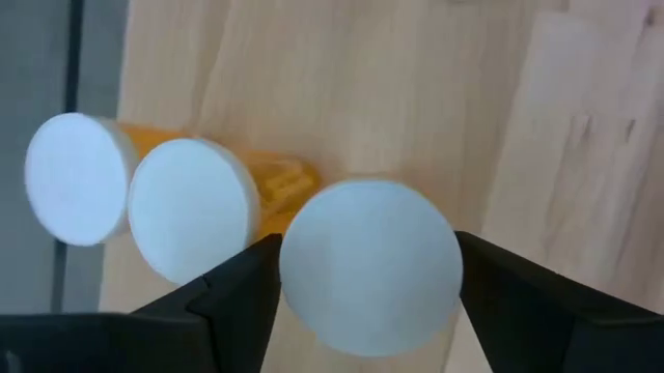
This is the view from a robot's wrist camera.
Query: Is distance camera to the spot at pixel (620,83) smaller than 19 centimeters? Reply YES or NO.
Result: NO.
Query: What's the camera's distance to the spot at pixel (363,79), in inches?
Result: 5.9 inches.
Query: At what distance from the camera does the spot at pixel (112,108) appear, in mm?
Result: 1168 millimeters.
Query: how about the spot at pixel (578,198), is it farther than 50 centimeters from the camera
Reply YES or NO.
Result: NO.
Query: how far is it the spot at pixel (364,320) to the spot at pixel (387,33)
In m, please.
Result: 0.119 meters.
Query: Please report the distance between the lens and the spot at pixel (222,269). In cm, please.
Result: 7.8 centimeters.
